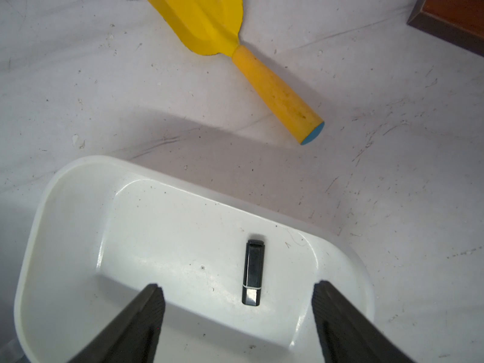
Measured left/right from the fingertips, the yellow scoop at (204, 21) sits 1.3 in to the left.
Looking down the gripper's axis, the fingertips are behind the yellow scoop at (204, 21) by 6.8 in.
